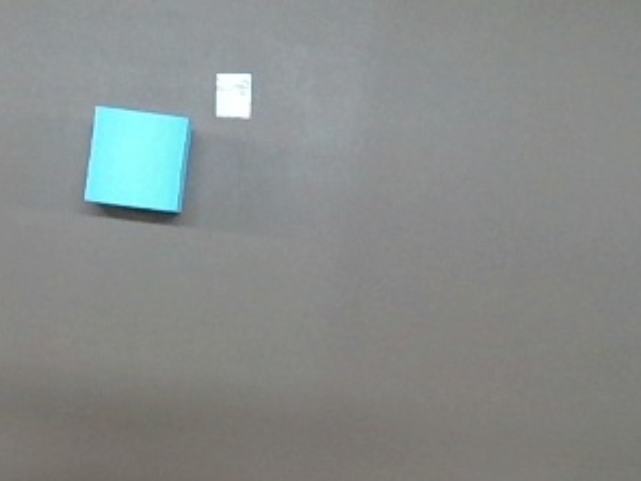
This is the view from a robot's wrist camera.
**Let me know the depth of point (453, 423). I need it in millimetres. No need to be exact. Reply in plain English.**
From where the picture was taken, point (453, 423) is about 630 mm away.

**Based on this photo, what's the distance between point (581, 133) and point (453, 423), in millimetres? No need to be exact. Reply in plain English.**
The 3D distance between point (581, 133) and point (453, 423) comes to 223 mm.

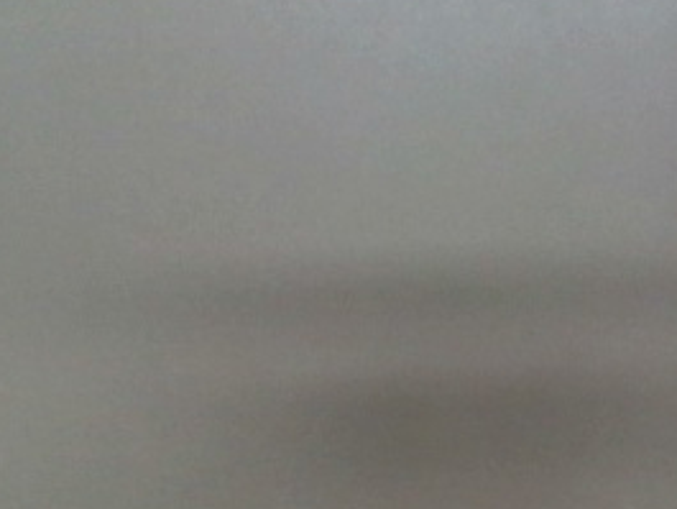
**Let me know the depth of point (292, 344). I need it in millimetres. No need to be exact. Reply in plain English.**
From where the picture was taken, point (292, 344) is about 611 mm away.

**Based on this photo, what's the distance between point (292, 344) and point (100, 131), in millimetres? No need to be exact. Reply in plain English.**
The 3D distance between point (292, 344) and point (100, 131) comes to 169 mm.

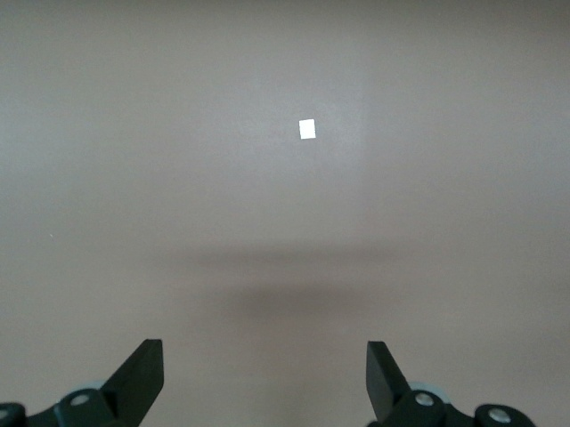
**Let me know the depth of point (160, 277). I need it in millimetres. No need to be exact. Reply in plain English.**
From where the picture was taken, point (160, 277) is about 600 mm away.

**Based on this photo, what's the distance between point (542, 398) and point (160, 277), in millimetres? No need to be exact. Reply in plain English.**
The 3D distance between point (542, 398) and point (160, 277) comes to 718 mm.

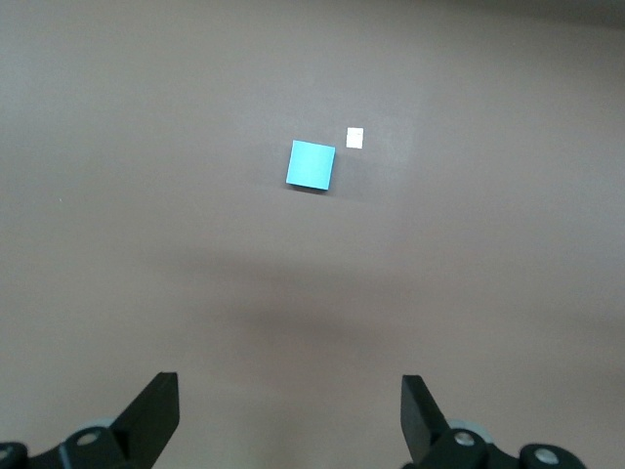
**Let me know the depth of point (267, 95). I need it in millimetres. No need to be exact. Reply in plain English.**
From where the picture was taken, point (267, 95) is about 570 mm away.

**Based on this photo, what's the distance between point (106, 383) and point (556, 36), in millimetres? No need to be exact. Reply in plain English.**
The 3D distance between point (106, 383) and point (556, 36) comes to 900 mm.

